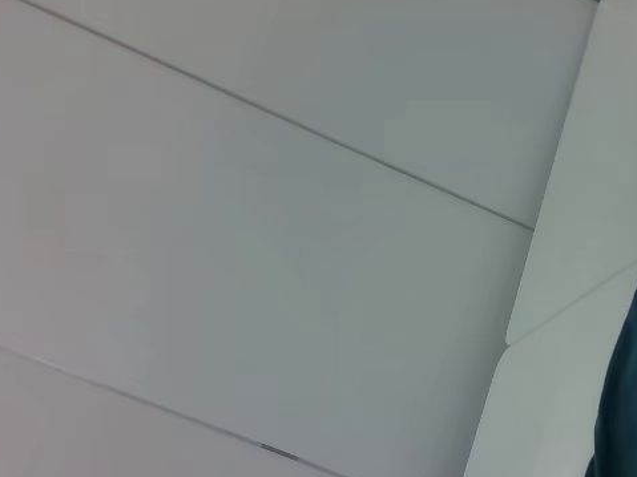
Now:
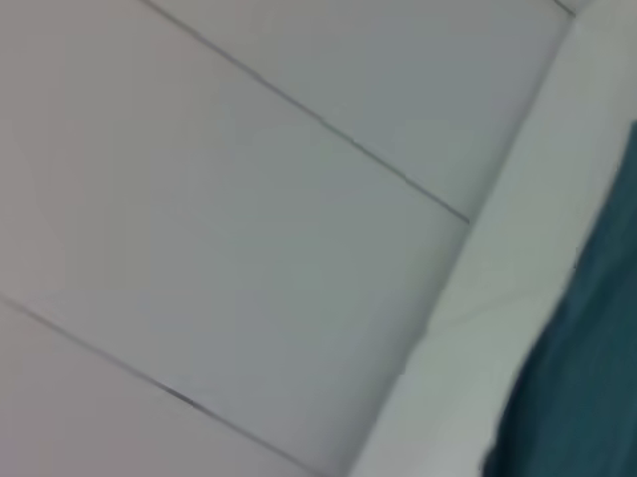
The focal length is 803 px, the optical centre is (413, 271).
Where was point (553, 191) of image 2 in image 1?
[610, 180]
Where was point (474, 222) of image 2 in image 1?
[535, 227]
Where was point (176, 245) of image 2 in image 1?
[247, 304]
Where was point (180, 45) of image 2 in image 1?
[217, 112]
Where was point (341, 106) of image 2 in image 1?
[381, 139]
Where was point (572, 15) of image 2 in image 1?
[597, 1]
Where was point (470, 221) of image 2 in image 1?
[530, 228]
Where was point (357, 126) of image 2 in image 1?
[401, 155]
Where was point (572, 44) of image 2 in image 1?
[602, 29]
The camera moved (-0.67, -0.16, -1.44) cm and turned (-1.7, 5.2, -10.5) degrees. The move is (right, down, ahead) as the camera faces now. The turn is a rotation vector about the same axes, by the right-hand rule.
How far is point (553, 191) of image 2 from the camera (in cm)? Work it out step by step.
In image 1: (610, 180)
Lens distortion: small
Corrected for the turn = (610, 180) rotated by (1.7, -5.2, 10.5) degrees = (550, 188)
Disparity in x = 550 - 553 = -3 px, too small to triangulate
Estimated depth: about 89.0 cm
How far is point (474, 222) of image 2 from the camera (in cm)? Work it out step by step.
In image 1: (535, 227)
Lens distortion: small
Corrected for the turn = (535, 227) rotated by (1.7, -5.2, 10.5) degrees = (470, 220)
Disparity in x = 470 - 474 = -4 px, too small to triangulate
Estimated depth: about 112.9 cm
